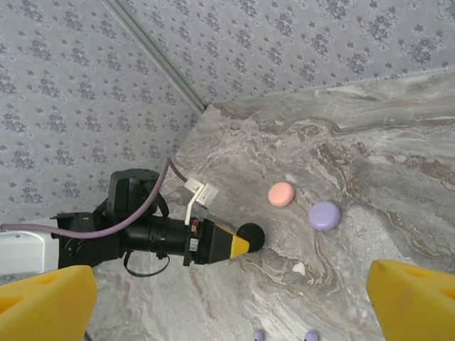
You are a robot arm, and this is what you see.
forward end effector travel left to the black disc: 30 cm
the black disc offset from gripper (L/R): 4 cm to the right
